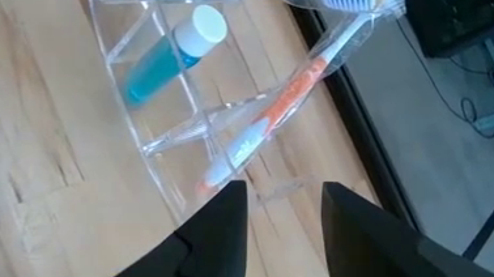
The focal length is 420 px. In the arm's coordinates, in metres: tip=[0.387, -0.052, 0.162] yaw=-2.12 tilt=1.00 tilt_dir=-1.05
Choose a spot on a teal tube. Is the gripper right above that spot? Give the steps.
Teal tube: pixel (169, 55)
Where the gripper would land: (76, 273)
Gap right in the picture ≈ 0.012 m
Gap up in the picture ≈ 0.114 m
Picture right, in the arm's axes = (cos(yaw), sin(yaw)) = (cos(-2.12), sin(-2.12)) = (-0.522, -0.853)
Picture up, in the arm's axes = (-sin(yaw), cos(yaw)) = (0.853, -0.522)
Move = gap right × picture right + gap up × picture up = 0.012 × (-0.522, -0.853) + 0.114 × (0.853, -0.522) = (0.091, -0.070) m
New position = tip + move = (0.387, -0.052) + (0.091, -0.070) = (0.478, -0.122) m
Distance to move = √(0.091² + (-0.070)²) = 0.115 m
Lined up (within 0.02 m)? 0.115 ≥ 0.02, so no
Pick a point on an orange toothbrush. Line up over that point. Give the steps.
Orange toothbrush: pixel (282, 97)
Where the gripper would land: (76, 273)
Gap right in the picture ≈ 0.081 m
Gap up in the picture ≈ 0.101 m
Picture right, in the arm's axes = (cos(yaw), sin(yaw)) = (cos(-2.12), sin(-2.12)) = (-0.522, -0.853)
Picture up, in the arm's axes = (-sin(yaw), cos(yaw)) = (0.853, -0.522)
Move = gap right × picture right + gap up × picture up = 0.081 × (-0.522, -0.853) + 0.101 × (0.853, -0.522) = (0.044, -0.122) m
New position = tip + move = (0.387, -0.052) + (0.044, -0.122) = (0.431, -0.174) m
Distance to move = √(0.044² + (-0.122)²) = 0.130 m
Lined up before the move (within 0.02 m)? 0.130 ≥ 0.02, so no
